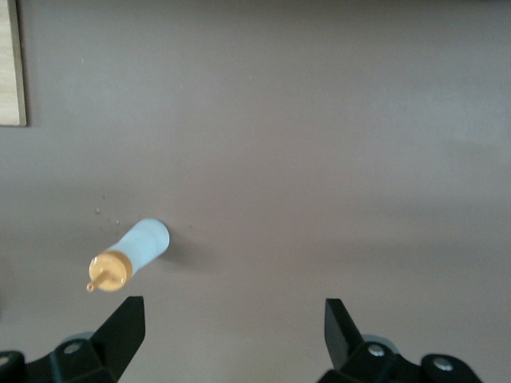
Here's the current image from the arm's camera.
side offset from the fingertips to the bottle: 164 mm to the left.
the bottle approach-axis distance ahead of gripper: 328 mm.
